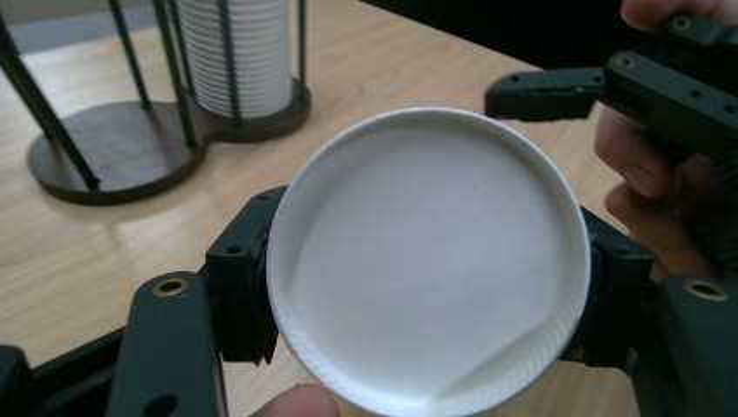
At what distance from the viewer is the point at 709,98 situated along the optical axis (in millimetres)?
116

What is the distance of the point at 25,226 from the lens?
0.21 m

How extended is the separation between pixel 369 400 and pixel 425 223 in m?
0.04

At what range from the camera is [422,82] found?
0.40 metres

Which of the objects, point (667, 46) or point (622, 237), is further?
point (667, 46)

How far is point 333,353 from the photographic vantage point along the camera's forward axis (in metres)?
0.08

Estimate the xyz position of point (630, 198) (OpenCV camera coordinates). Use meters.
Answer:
(0.114, -0.004, 0.163)

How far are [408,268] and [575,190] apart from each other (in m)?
0.26

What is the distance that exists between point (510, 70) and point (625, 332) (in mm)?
435

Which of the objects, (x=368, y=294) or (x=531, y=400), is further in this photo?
(x=531, y=400)

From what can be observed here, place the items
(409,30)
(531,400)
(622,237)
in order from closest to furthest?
(622,237) → (531,400) → (409,30)

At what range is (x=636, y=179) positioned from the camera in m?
0.15

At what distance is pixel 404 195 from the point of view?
0.08 meters

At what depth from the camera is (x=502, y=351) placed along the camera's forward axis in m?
0.08

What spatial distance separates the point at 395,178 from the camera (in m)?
0.08

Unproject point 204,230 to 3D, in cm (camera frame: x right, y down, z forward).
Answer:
(-9.9, 1.3, 22.6)

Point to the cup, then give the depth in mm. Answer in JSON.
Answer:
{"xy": [430, 261], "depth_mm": 81}

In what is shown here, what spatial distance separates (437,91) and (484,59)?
0.12 meters
